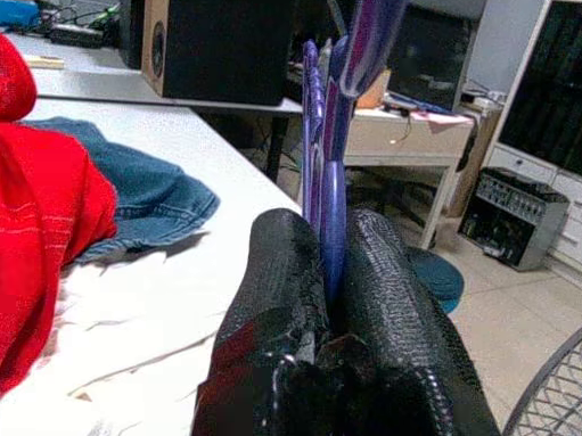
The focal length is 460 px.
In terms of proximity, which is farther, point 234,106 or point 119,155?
point 234,106

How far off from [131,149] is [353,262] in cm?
43.9

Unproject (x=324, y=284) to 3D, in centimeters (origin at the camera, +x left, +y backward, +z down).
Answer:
(-0.5, -7.5, 1.1)

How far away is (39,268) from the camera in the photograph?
0.768ft

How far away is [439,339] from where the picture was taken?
62 millimetres

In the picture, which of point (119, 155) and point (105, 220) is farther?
point (119, 155)

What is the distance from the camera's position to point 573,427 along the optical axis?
0.908 ft

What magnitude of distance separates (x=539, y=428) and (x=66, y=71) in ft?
3.34

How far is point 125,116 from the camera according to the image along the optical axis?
767 mm

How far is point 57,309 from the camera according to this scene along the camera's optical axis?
10.45 inches

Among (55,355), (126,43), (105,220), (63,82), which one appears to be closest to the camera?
(55,355)

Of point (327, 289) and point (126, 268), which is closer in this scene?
point (327, 289)

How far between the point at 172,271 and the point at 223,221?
0.534 ft

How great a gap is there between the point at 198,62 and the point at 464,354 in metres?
0.91

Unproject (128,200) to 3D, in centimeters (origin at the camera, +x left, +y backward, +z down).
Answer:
(13.8, -38.8, -1.5)

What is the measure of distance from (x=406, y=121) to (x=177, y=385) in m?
1.01

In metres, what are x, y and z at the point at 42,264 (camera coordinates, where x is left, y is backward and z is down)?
(0.128, -0.236, 0.024)

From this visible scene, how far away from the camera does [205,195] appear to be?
394 mm

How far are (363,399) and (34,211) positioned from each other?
0.769 feet

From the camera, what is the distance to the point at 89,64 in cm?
105.3

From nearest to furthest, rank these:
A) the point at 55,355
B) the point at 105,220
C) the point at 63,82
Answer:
the point at 55,355 < the point at 105,220 < the point at 63,82

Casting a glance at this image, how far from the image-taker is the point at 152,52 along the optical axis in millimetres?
951

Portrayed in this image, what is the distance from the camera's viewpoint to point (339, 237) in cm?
7.9
